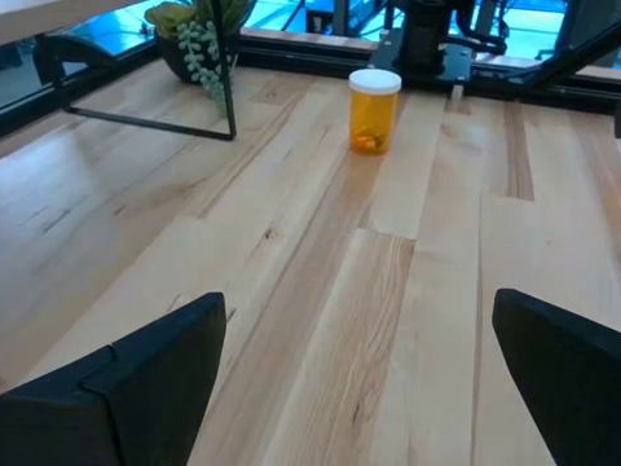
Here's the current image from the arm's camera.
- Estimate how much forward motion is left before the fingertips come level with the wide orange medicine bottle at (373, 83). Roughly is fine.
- 29 cm
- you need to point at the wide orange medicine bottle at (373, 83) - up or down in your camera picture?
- up
